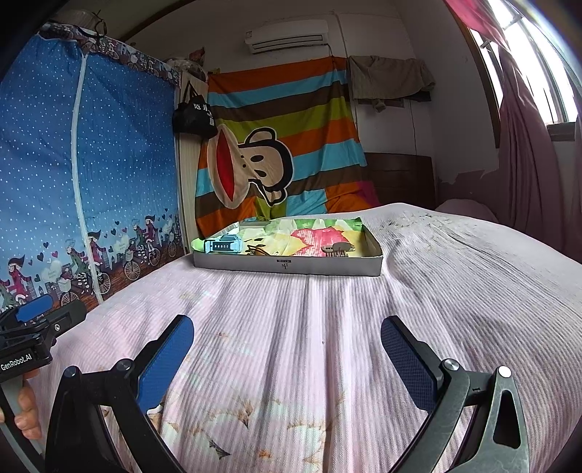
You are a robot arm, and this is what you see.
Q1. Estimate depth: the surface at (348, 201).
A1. 1.42 metres, roughly.

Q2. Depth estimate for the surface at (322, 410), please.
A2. The surface at (322, 410) sits about 0.14 metres away.

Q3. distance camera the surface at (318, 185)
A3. Depth: 1.53 metres.

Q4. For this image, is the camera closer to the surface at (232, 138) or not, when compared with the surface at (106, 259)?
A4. No

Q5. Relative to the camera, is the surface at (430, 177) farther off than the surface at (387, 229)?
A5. Yes

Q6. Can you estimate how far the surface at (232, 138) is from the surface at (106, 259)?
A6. Estimated: 1.28 metres.

